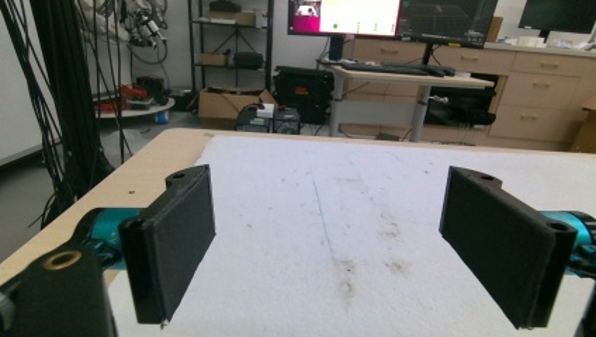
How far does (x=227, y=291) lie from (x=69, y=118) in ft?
3.471

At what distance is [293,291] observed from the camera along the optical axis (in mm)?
191

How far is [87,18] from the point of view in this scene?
2.148 metres

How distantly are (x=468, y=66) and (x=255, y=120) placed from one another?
79.93 inches

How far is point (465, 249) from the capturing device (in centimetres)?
9.2

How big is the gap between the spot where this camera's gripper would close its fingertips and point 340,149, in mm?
329

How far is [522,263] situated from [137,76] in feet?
11.437

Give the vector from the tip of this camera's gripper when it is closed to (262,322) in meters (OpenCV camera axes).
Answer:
(-0.030, 0.078, 0.055)

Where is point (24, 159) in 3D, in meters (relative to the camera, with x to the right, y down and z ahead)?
(-1.632, -0.054, 1.806)

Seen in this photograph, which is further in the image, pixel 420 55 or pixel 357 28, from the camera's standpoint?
pixel 420 55

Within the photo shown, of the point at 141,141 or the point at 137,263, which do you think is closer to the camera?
the point at 137,263

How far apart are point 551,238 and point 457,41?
2112 millimetres

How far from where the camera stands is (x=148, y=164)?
373 millimetres

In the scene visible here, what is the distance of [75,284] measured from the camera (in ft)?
0.169

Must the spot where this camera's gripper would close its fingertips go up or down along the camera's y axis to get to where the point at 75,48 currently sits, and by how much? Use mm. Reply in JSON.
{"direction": "up", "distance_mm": 372}

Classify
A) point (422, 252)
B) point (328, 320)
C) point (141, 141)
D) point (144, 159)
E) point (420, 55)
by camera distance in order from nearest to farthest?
point (328, 320)
point (422, 252)
point (144, 159)
point (141, 141)
point (420, 55)

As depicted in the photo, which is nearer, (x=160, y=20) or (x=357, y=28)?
(x=357, y=28)

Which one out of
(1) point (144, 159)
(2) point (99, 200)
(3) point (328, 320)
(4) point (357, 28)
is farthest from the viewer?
(4) point (357, 28)

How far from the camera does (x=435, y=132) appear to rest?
2.796 metres

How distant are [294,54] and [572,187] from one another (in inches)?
117.83

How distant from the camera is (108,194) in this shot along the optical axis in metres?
0.303

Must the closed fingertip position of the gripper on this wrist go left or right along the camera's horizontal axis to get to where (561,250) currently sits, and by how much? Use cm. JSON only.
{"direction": "right", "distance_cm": 4.7}

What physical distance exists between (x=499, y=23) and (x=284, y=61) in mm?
1888

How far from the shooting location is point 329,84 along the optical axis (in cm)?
276.5

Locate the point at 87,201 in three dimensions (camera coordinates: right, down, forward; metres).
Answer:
(-0.200, 0.031, 0.288)

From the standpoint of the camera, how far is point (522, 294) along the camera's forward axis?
0.071 meters

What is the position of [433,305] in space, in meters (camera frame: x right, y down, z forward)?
(0.084, 0.085, 0.187)
